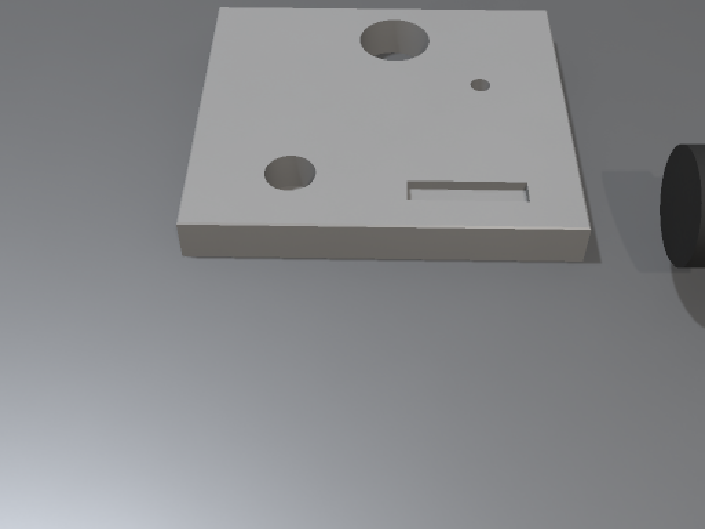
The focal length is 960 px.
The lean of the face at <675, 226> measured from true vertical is 0 degrees.
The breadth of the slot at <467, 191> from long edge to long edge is 0.7 centimeters.
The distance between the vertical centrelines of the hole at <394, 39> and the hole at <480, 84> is 3.4 centimeters.
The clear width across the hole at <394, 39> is 2.2 centimeters.
